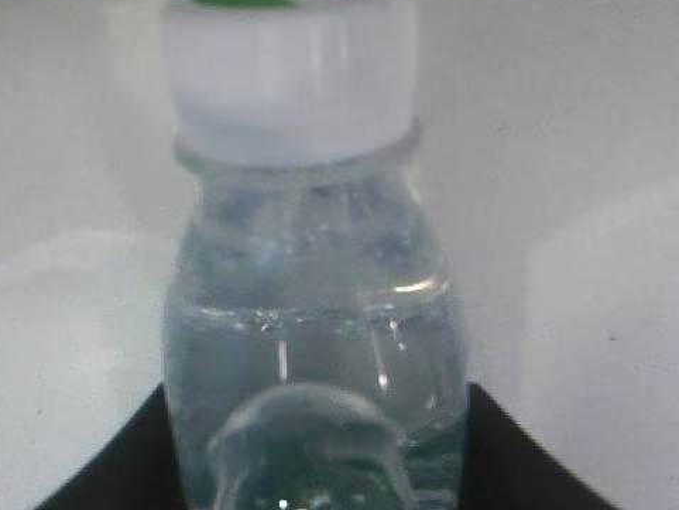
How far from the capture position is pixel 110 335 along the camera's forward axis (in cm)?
16.2

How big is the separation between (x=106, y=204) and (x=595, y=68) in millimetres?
106

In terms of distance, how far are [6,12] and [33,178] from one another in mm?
34

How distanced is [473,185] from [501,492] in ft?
0.255

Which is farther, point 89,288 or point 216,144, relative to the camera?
point 89,288

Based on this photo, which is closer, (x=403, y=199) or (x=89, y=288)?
(x=403, y=199)

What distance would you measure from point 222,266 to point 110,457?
44 millimetres

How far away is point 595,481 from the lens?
0.581 ft

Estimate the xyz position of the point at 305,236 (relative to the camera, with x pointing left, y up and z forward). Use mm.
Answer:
(6, 3, 125)

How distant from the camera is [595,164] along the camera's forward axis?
0.491ft

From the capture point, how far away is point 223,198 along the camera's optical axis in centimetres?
12.4

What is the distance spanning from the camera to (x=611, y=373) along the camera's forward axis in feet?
0.547

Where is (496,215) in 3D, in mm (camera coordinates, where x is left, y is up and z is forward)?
(-34, 9, 153)

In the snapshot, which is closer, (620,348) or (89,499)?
(89,499)

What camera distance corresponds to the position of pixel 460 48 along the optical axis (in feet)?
0.464

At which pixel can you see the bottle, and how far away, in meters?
(292, 288), 0.126 meters

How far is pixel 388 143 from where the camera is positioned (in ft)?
0.404

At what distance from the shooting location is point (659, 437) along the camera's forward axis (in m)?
0.173
